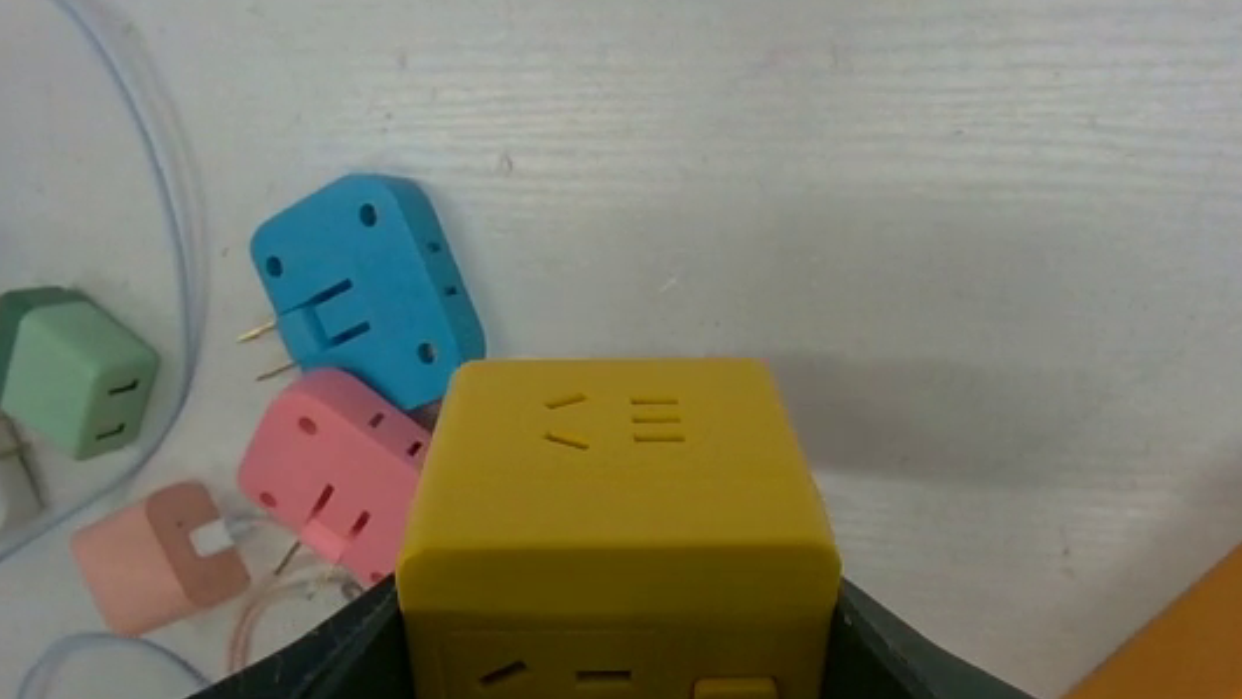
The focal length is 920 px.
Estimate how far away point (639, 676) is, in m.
0.122
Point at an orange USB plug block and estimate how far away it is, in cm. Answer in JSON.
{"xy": [1236, 686], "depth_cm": 17.6}
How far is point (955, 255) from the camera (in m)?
0.215
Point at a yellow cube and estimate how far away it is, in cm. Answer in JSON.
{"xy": [618, 573], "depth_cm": 11.6}
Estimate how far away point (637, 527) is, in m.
0.117
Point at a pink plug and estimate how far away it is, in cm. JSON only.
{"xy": [333, 464], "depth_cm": 25.2}
